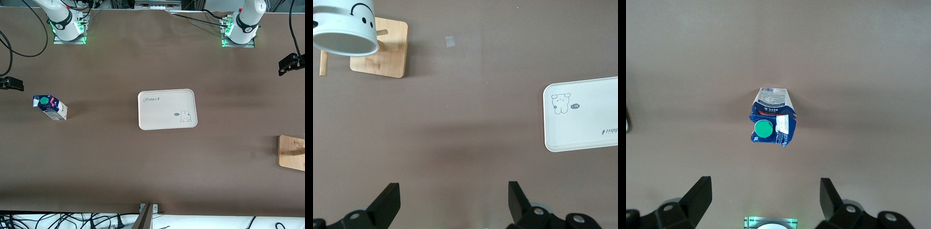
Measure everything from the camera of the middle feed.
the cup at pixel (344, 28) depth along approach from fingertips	4.5 in
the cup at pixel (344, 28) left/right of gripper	Left
